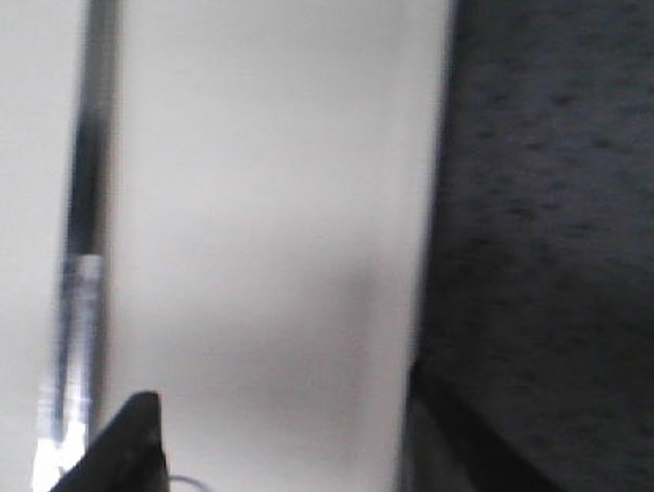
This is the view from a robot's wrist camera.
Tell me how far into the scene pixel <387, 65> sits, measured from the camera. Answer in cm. ~18.8cm.
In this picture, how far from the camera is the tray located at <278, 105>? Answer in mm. ~188mm.
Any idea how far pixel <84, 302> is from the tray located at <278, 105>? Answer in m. ~0.067m.
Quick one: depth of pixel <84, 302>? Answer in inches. ~7.3in.
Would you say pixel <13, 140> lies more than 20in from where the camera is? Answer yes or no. No.
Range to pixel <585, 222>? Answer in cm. ~19.0cm.
